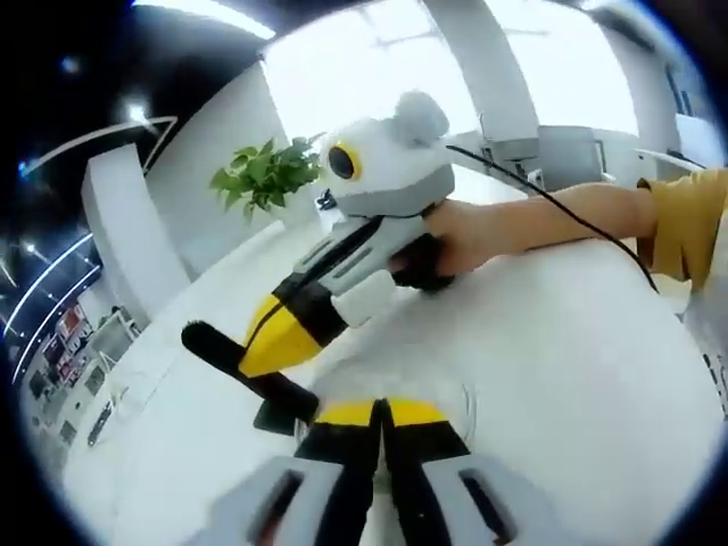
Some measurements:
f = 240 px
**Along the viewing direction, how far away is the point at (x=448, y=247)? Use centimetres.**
17 cm

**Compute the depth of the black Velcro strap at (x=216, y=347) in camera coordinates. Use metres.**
0.11 m

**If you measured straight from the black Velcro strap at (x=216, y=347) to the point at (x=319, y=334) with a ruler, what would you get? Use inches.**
2 in

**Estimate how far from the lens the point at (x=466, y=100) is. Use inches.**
59 in

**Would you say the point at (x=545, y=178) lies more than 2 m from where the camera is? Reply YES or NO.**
NO

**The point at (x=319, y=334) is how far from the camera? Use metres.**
0.13 m

